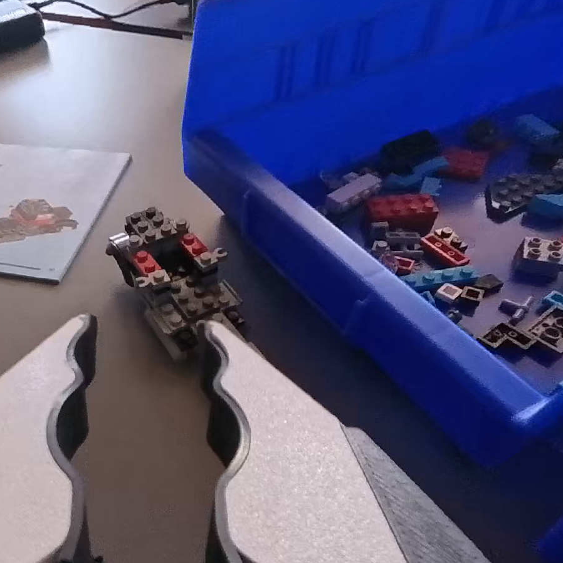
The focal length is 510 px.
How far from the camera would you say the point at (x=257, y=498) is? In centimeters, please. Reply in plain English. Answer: Approximately 7.7 cm.
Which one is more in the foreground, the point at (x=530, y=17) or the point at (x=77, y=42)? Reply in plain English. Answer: I'd say the point at (x=530, y=17).
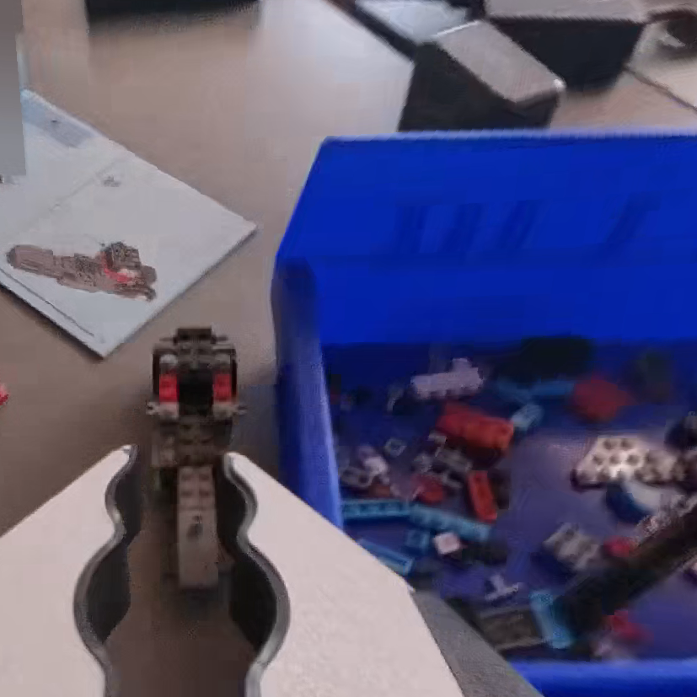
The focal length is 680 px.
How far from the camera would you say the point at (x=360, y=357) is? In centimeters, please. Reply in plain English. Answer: Approximately 36.2 cm.
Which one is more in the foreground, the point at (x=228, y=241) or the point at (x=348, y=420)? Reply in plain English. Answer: I'd say the point at (x=348, y=420).
